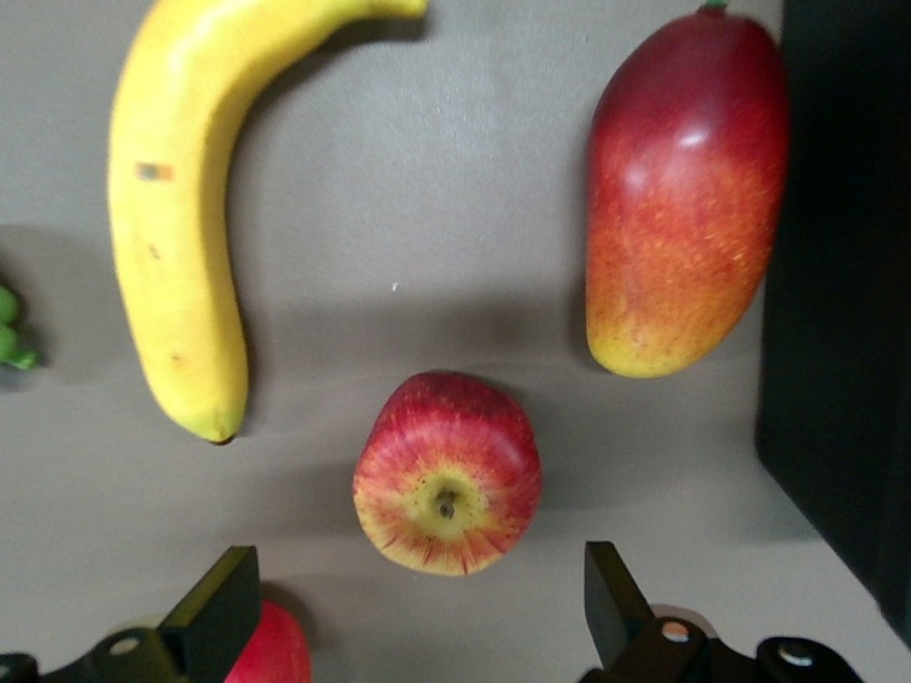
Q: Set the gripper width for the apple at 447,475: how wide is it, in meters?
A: ~0.062m
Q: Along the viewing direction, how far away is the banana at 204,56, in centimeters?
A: ~17.5cm
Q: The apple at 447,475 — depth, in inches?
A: ~7.2in
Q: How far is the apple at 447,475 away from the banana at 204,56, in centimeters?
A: ~15.7cm
